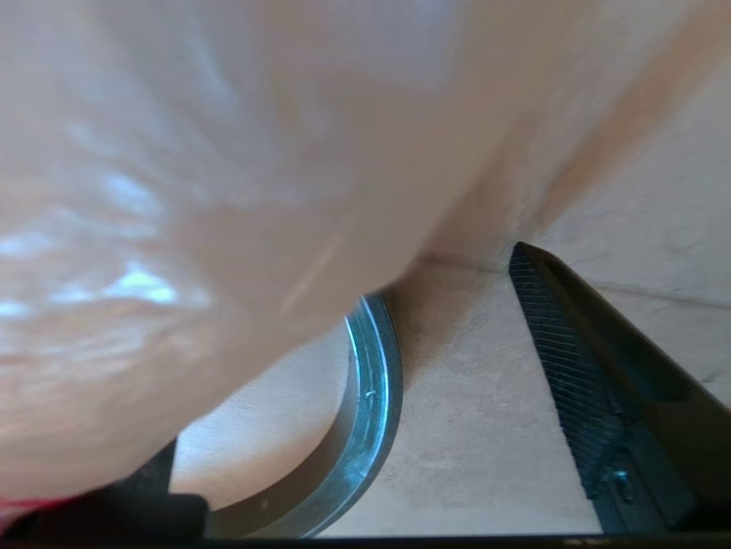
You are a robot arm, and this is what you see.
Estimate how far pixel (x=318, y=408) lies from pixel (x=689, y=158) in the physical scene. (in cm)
Close to 10.7 cm.
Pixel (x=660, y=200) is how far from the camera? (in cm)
It's about 12.2 cm away.
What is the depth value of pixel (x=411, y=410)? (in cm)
The camera is 16.1 cm from pixel (x=411, y=410).
